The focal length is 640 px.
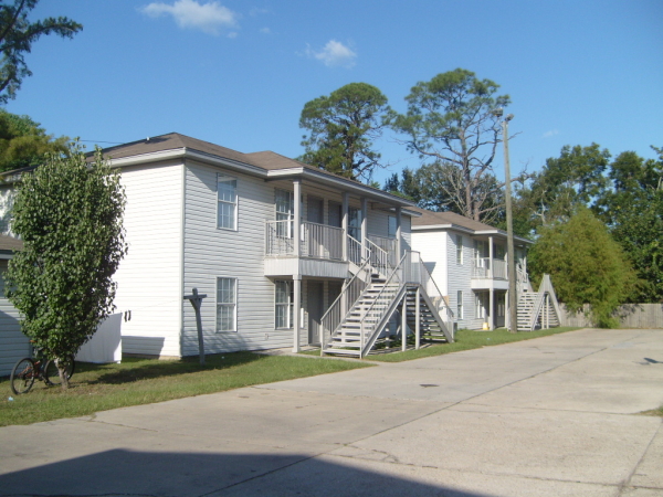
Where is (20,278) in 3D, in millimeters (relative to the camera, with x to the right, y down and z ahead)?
(-5674, 554, 11758)

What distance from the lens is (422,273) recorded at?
73.9ft

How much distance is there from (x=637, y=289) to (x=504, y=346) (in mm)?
19955

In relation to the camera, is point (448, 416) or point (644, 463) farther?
point (448, 416)

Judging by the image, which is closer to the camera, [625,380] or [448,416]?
[448,416]

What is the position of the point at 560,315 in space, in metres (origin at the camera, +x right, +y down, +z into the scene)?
(14.22, 4.15, 39.97)

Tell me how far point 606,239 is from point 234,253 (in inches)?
1020

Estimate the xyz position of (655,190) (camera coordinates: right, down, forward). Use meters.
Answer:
(24.56, -4.39, 48.81)

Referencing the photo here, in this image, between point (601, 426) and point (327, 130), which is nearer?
point (601, 426)

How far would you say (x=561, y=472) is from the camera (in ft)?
21.7

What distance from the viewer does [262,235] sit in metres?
20.4

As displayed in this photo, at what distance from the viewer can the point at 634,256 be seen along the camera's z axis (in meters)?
40.4

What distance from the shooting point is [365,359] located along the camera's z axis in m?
18.2

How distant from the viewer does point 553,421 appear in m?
9.49

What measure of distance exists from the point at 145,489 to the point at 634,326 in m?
39.2

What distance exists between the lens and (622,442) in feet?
26.3

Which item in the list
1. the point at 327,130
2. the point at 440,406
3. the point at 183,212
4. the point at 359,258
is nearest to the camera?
the point at 440,406

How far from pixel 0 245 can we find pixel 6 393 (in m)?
4.11

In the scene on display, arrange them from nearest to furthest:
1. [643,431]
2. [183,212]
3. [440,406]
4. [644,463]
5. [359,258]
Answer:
[644,463] → [643,431] → [440,406] → [183,212] → [359,258]

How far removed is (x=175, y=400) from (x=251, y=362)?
5541 mm

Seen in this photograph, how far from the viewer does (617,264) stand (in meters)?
36.6

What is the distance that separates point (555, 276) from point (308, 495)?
35.7 m

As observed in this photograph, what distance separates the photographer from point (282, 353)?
19.3 m
